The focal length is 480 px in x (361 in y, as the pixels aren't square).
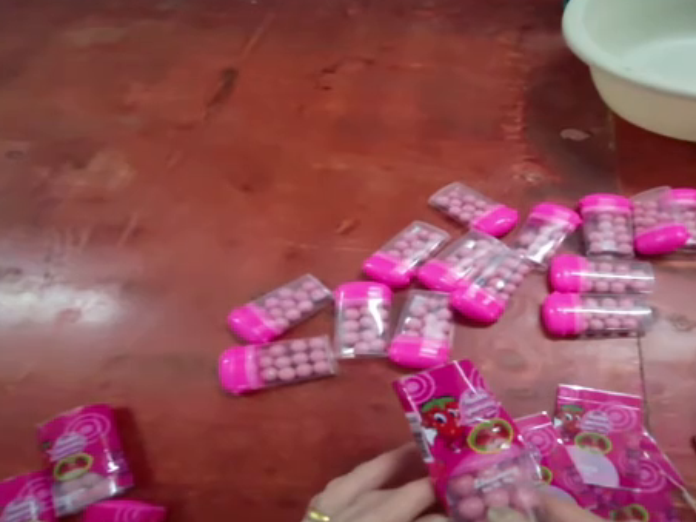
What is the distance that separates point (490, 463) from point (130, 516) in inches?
8.29

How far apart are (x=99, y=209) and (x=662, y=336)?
467 mm

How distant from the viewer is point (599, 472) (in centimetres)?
25.1

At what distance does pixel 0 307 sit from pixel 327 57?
1.429 feet

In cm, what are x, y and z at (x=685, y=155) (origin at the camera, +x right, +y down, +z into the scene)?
(30.1, -12.6, 38.6)

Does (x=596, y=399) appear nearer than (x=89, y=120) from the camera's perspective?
Yes

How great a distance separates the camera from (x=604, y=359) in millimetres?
291

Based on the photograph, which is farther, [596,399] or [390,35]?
[390,35]

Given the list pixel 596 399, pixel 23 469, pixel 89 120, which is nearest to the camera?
pixel 596 399

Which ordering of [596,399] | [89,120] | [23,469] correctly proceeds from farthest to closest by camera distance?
[89,120]
[23,469]
[596,399]

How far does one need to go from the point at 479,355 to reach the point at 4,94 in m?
0.624

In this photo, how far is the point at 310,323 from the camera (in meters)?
0.347

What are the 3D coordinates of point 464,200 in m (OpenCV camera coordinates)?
(0.096, -0.065, 0.381)

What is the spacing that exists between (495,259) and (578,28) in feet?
0.865

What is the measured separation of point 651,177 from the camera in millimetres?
377

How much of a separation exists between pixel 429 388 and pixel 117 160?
431mm

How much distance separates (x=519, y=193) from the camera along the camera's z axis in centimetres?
38.7

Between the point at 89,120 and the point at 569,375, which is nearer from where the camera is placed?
the point at 569,375

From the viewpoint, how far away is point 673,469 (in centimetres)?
24.3

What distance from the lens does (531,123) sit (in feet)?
1.441

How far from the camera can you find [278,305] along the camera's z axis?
354 millimetres

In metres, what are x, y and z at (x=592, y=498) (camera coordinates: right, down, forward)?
(0.137, 0.178, 0.244)

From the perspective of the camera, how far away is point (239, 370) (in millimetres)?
320
